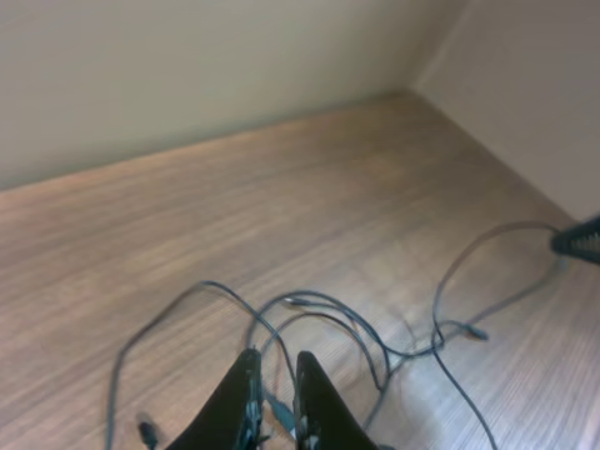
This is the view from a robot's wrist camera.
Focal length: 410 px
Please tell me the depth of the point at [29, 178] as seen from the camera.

Roughly 0.457 m

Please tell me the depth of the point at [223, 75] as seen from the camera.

Roughly 0.554 m

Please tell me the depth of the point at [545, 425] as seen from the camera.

Roughly 0.496 m

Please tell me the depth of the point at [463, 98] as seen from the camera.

Roughly 0.969 m

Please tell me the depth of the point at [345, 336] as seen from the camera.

Roughly 0.473 m

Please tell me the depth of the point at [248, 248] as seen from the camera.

Roughly 0.504 m

